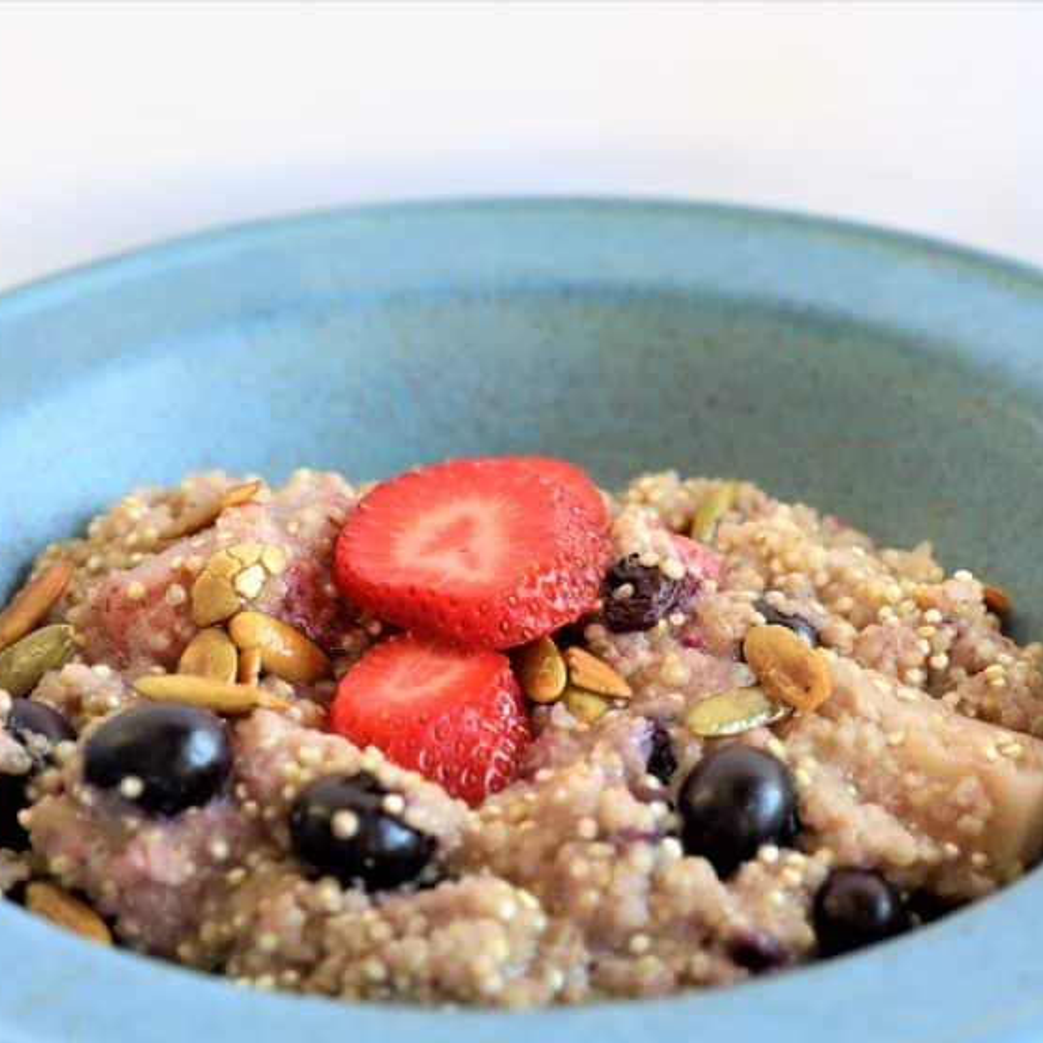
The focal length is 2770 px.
is the berry stained porridge at pixel (500, 734) closer than 6 in to the camera
Answer: Nope
In terms of distance from the camera, by what margin does pixel (155, 140) exceed pixel (1032, 764)?
Answer: 2.9 in
Could you estimate how far the blueberry at pixel (161, 758) is from the camera?
Answer: 10.2 in
Judging from the image, how far is the sliced strawberry at pixel (478, 549) from the blueberry at pixel (161, 758)?
Answer: 1.7 in
